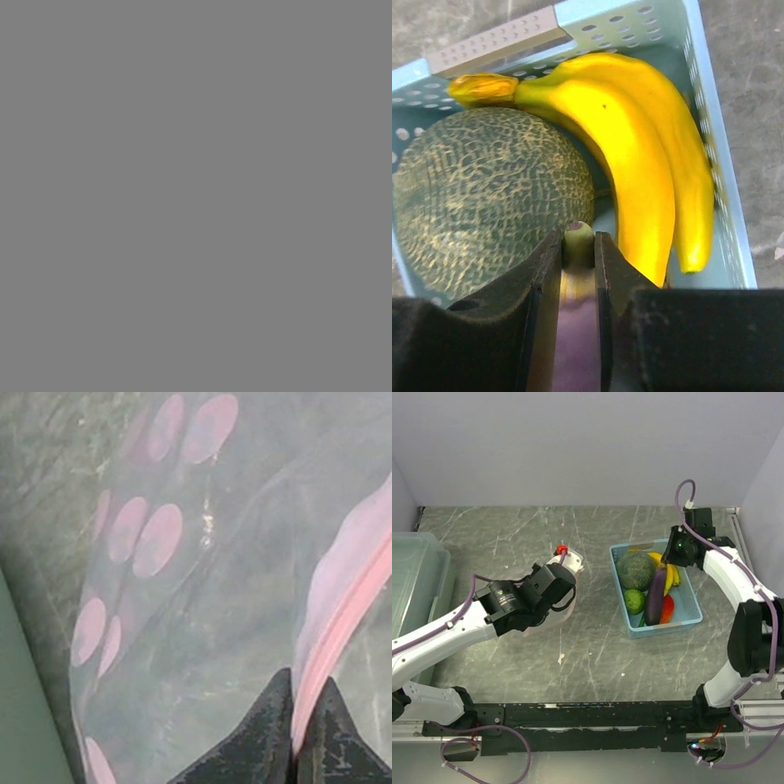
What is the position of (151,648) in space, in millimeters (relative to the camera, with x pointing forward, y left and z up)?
(405, 21, -31)

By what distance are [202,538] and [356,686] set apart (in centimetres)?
10.8

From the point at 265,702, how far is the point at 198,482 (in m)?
0.28

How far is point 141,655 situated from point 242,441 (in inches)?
4.84

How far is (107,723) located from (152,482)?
0.13 metres

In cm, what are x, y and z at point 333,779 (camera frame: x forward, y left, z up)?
(8.8, -1.6, -2.3)

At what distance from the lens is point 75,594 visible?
0.49 metres

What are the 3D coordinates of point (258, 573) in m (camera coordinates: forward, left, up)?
(0.372, -0.031, 0.007)

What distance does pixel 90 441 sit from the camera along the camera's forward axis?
478mm

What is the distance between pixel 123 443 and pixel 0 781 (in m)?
0.20

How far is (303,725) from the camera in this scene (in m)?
0.11

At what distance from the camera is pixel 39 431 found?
1.654 feet

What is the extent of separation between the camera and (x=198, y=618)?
0.39 m

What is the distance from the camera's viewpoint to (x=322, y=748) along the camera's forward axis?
100 mm

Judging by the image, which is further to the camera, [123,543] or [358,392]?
[123,543]

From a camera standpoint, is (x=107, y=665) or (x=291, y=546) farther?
(x=107, y=665)

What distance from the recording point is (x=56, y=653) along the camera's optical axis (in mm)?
498

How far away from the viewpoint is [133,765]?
0.41m

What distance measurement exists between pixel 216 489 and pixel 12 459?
18.3 cm

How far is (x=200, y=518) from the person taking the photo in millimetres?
391
